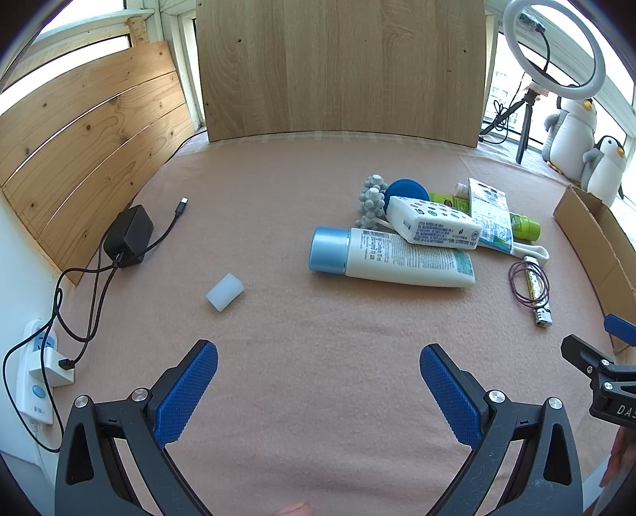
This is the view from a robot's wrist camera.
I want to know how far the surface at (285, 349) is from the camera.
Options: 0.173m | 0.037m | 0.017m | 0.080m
0.173m
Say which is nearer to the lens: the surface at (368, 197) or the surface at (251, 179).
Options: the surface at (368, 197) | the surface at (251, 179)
the surface at (368, 197)
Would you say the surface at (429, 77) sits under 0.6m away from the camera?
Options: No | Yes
Yes
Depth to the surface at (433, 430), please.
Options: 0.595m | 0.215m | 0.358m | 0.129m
0.129m
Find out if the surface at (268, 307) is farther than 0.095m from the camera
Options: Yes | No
Yes
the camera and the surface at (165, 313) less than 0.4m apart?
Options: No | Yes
Yes
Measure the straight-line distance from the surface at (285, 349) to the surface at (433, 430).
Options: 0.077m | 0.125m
0.125m
